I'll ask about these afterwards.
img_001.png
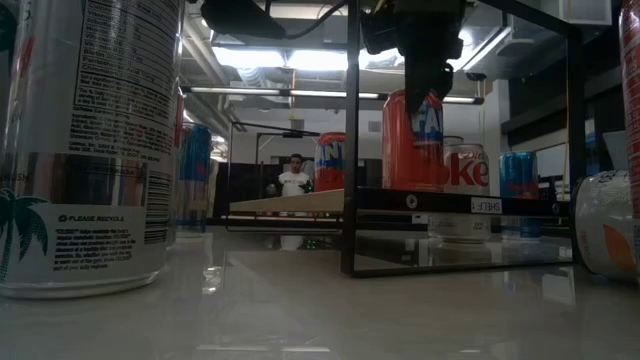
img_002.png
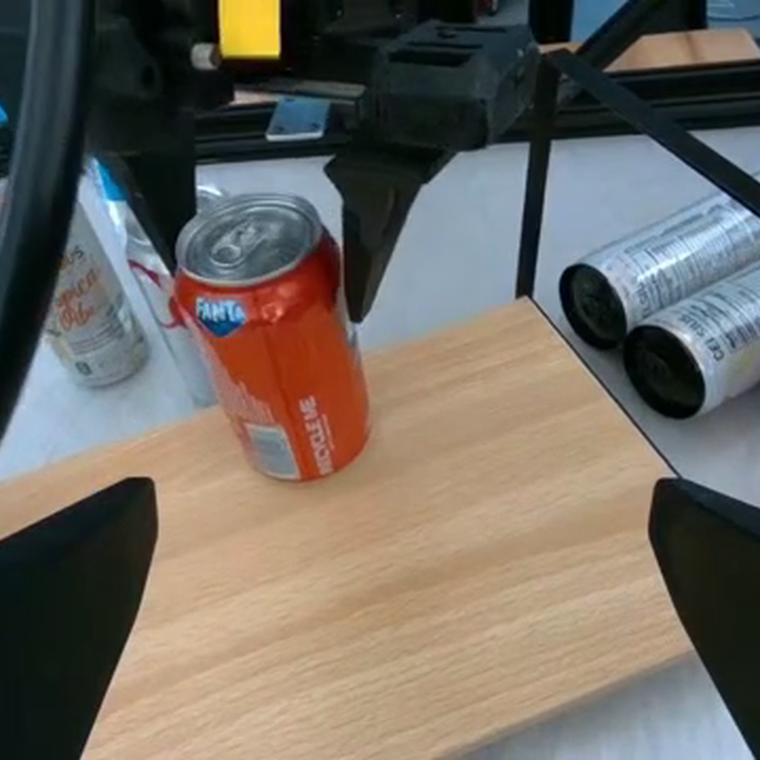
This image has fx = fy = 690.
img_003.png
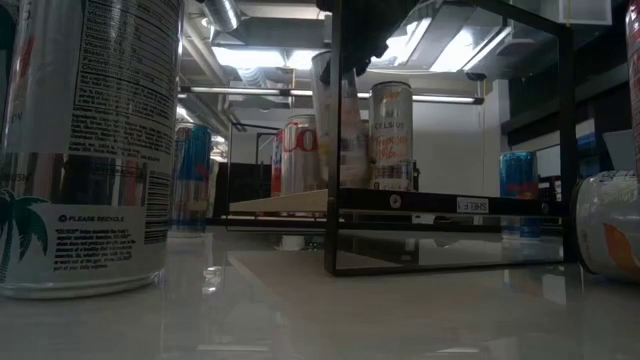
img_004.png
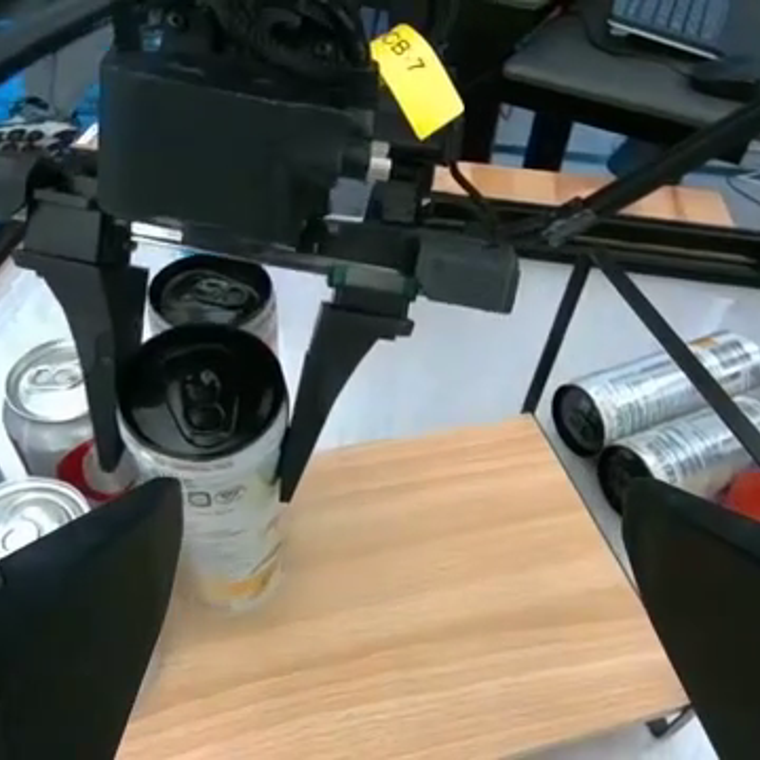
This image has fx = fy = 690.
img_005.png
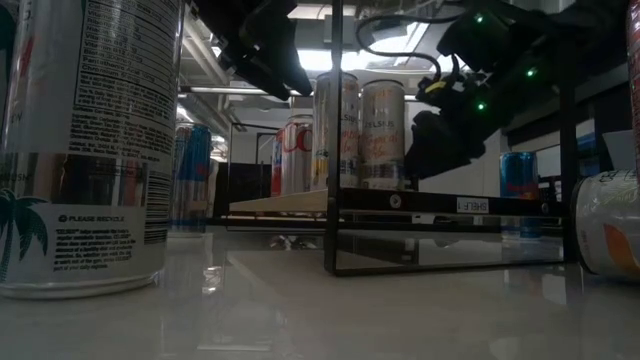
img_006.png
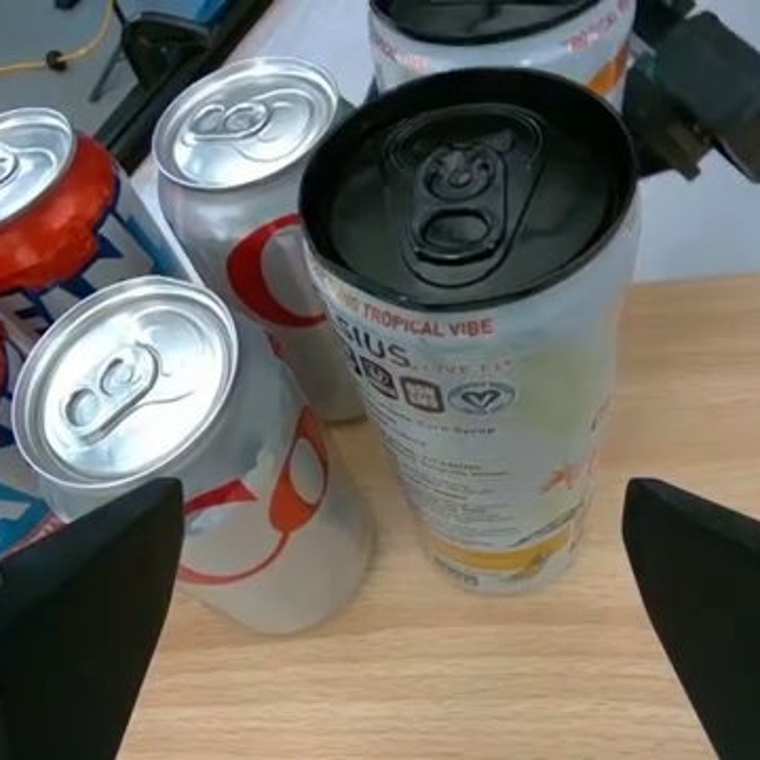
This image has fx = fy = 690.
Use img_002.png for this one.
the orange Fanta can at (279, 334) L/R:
Left
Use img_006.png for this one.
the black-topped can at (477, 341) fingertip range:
29 mm
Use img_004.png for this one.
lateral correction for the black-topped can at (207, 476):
Left
